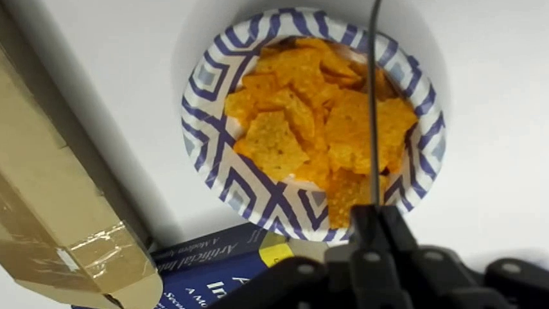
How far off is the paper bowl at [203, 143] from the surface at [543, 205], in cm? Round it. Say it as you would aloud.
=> twenty-two centimetres
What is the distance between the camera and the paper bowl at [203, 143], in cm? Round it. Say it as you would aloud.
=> twenty-nine centimetres
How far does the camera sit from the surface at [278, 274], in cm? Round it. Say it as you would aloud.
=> twelve centimetres
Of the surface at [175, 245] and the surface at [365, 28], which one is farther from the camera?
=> the surface at [175, 245]
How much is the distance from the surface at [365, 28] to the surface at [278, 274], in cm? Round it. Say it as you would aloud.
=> eighteen centimetres
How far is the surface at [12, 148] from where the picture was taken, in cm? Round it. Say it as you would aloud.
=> twenty-nine centimetres
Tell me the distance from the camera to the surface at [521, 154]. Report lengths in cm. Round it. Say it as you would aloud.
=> twenty-eight centimetres
